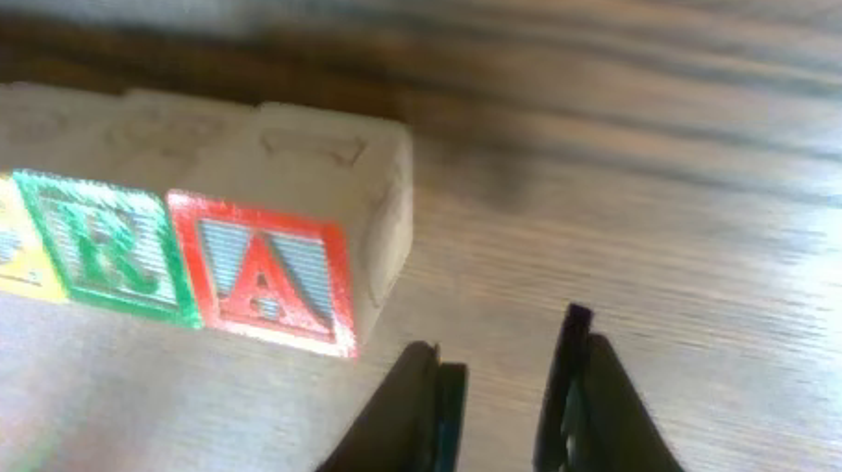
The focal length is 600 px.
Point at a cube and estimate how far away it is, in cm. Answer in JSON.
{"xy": [293, 210], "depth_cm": 9.2}
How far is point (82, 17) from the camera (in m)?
0.117
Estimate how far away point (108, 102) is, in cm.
11.7
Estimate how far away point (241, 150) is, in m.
0.103
